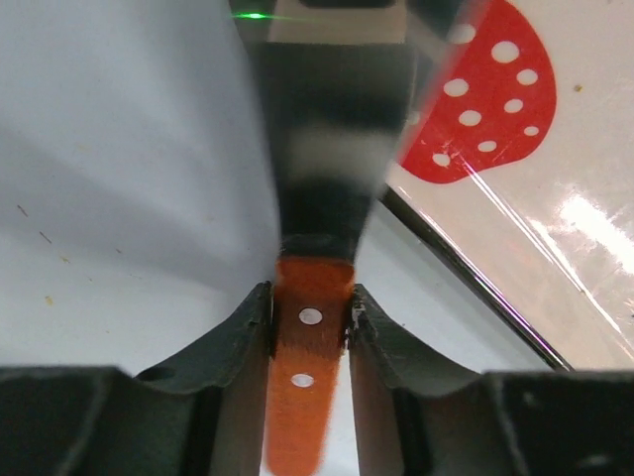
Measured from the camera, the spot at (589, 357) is 17 centimetres away.
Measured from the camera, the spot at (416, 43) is 10 centimetres away.
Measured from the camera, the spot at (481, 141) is 12 centimetres away.
